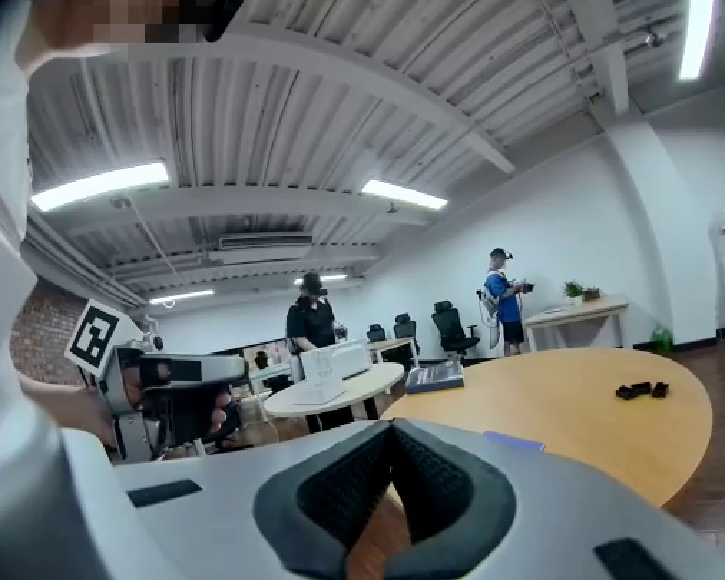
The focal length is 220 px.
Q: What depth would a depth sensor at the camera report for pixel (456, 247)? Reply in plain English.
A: It's 3.46 m away.
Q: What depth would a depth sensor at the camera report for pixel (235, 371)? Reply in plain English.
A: It's 0.21 m away.
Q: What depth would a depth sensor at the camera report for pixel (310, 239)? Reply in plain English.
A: It's 3.55 m away.
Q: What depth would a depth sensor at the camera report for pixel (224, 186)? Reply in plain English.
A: It's 2.20 m away.
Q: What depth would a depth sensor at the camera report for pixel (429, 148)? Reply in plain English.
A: It's 2.38 m away.
